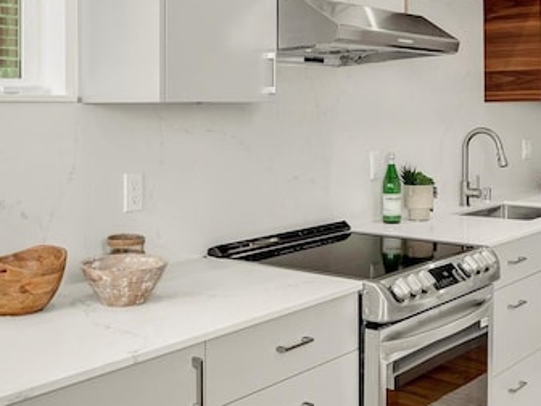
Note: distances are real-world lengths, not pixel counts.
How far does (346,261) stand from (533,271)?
106cm

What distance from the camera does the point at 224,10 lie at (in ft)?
7.51

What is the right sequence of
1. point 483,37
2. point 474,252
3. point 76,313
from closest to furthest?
1. point 76,313
2. point 474,252
3. point 483,37

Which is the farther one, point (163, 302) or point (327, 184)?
point (327, 184)

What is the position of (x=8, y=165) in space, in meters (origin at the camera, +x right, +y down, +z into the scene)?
(-0.66, -0.10, 2.13)

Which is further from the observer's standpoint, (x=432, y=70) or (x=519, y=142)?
(x=519, y=142)

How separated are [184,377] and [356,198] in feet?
5.73

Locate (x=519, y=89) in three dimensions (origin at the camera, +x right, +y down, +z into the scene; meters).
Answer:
(1.23, -0.56, 4.17)

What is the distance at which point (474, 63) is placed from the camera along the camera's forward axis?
4.15 metres

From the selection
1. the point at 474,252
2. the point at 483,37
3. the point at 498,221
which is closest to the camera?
the point at 474,252

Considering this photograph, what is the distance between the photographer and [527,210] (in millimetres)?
4071

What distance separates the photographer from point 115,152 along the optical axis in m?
2.39

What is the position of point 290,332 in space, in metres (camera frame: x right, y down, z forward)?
(0.05, 0.32, 2.05)

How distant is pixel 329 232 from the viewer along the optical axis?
3.13 meters

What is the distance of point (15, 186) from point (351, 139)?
5.04 feet

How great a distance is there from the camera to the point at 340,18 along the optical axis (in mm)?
2495

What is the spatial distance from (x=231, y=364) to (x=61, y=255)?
537mm

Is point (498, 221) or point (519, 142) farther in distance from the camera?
point (519, 142)

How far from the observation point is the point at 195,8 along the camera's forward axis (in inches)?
86.7

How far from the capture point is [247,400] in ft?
6.30

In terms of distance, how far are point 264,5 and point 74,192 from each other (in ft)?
2.48

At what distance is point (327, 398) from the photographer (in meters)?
2.18

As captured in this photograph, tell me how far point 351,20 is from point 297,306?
38.2 inches
